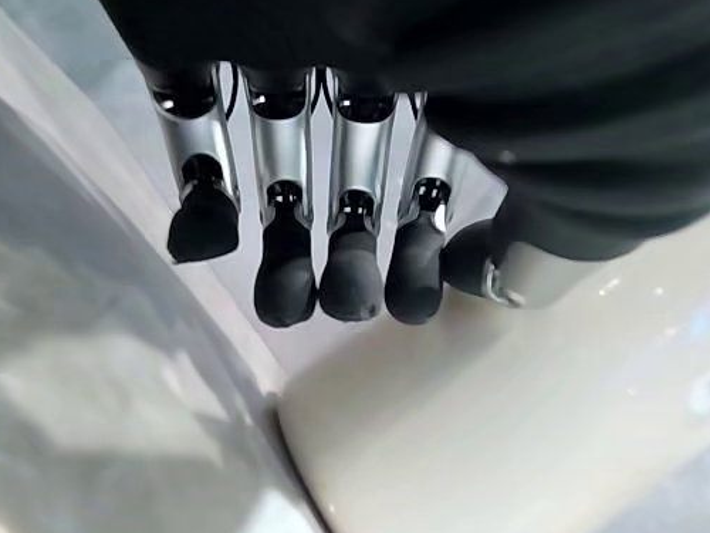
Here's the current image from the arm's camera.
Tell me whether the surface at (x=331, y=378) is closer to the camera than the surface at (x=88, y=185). Yes.
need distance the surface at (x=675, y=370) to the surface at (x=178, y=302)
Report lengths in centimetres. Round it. 14
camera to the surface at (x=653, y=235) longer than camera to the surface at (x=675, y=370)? No.
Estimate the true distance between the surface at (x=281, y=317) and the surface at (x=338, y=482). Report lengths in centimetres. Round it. 5
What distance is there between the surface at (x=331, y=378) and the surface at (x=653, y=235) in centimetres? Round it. 9
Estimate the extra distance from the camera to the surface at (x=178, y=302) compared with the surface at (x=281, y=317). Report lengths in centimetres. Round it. 3
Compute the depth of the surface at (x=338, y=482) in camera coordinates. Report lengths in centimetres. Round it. 11
